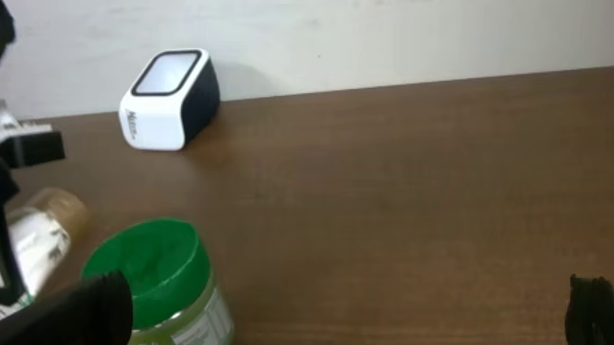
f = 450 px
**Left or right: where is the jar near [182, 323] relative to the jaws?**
Left.

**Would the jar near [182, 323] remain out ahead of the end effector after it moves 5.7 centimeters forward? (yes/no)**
Yes.

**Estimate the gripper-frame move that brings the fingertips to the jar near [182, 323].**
Left by 8.4 centimeters / down by 12.1 centimeters / forward by 10.6 centimeters.

